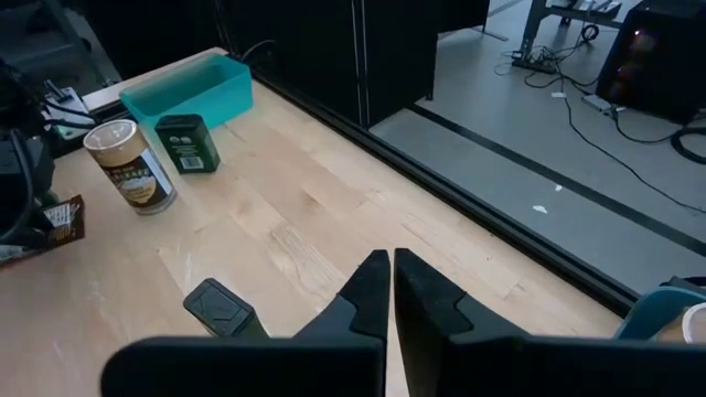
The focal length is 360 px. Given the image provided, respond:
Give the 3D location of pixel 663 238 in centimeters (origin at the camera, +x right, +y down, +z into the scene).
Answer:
(116.4, 14.7, 133.5)

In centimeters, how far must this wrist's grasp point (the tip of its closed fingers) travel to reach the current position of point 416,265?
1.9

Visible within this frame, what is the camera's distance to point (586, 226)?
139.4 cm

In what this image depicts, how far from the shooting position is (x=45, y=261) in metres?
0.423

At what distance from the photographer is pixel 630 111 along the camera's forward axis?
1917 millimetres

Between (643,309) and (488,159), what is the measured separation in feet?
5.008

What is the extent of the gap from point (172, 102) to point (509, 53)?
2485mm

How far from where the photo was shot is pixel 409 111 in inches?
80.10

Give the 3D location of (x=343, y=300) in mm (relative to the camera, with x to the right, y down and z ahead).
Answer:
(-2, 20, 71)

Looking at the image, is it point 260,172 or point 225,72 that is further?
point 225,72

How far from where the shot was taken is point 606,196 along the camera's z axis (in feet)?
4.915

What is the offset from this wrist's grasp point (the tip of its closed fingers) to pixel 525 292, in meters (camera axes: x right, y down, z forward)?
(0.159, 0.074, 0.245)

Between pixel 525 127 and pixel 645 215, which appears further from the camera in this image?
pixel 525 127

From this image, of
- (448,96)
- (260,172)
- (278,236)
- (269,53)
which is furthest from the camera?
(448,96)

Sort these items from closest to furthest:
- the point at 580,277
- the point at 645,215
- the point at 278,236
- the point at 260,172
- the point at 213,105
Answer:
the point at 580,277
the point at 278,236
the point at 260,172
the point at 213,105
the point at 645,215

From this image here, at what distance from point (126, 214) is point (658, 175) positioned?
6.533ft

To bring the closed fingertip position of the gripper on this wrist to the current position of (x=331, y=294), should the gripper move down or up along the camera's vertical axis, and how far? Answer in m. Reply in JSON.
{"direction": "down", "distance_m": 0.080}

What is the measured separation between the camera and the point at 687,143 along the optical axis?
169.9 centimetres

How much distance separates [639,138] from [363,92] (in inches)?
54.69

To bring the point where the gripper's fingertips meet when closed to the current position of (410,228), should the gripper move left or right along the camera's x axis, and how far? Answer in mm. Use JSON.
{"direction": "right", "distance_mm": 55}

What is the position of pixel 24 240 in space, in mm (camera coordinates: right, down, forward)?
(-375, 47, 400)

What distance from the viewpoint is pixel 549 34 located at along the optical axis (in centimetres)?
263.1

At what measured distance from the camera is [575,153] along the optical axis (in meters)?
1.709

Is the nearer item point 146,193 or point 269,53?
point 146,193

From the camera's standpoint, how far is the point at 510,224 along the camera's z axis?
1.305ft

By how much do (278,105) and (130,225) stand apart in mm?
306

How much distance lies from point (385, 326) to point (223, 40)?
1404 mm
